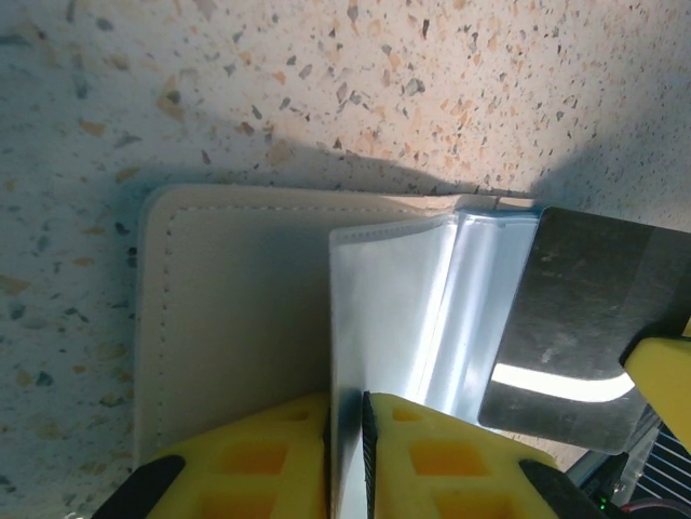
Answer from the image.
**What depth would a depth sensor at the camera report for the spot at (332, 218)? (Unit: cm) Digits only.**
8.8

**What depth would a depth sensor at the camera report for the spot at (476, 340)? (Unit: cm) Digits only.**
14.0

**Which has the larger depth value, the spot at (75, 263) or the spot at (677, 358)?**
spot at (677, 358)

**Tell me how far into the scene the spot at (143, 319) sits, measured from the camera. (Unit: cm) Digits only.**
6.9

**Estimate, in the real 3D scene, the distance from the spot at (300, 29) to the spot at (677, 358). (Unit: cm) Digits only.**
14.5

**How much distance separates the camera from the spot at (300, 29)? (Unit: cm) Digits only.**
7.2

